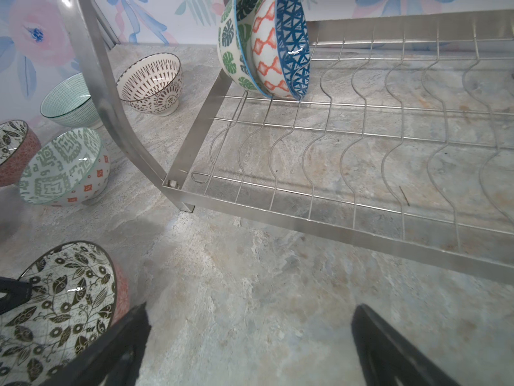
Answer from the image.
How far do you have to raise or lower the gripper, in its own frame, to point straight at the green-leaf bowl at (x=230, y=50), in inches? 4.4 inches up.
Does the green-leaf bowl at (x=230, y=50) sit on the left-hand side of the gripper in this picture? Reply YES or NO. YES.
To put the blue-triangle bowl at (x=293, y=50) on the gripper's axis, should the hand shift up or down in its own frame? Up.
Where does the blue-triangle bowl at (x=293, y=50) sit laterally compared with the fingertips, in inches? 2.5 inches to the right.
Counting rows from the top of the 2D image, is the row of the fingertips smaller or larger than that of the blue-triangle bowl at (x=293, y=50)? Larger.
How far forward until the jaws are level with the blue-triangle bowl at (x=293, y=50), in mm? 296 millimeters.
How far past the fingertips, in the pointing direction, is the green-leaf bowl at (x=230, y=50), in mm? 223 millimeters.
